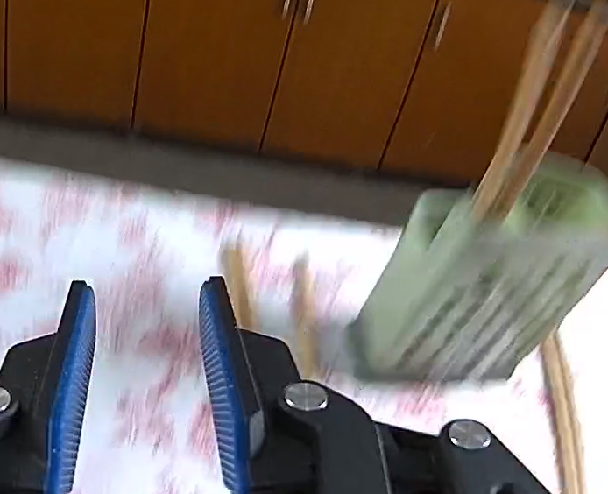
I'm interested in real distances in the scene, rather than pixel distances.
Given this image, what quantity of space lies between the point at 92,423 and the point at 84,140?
1353mm

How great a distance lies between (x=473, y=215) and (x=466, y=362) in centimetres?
13.2

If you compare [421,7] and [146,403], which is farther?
[421,7]

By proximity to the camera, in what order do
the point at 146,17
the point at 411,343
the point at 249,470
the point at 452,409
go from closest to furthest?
the point at 249,470 → the point at 411,343 → the point at 452,409 → the point at 146,17

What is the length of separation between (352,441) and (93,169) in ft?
4.690

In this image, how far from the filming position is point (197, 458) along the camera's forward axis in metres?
0.266

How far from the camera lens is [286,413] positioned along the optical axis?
8.2 cm

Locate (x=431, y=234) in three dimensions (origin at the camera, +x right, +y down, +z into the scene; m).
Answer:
(0.070, -0.005, 0.289)

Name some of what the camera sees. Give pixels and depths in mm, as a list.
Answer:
- pale green perforated utensil holder [484,292]: 283 mm

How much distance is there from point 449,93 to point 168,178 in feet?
2.822

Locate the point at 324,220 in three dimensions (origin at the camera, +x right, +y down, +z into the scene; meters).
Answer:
(0.058, -0.072, 1.505)

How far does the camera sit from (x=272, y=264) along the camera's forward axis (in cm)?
38.6

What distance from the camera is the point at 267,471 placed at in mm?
75

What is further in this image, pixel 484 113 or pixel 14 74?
pixel 484 113

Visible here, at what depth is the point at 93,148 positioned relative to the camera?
1.429 m

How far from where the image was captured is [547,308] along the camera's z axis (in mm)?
311

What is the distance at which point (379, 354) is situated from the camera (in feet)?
1.060

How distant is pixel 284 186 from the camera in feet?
5.139
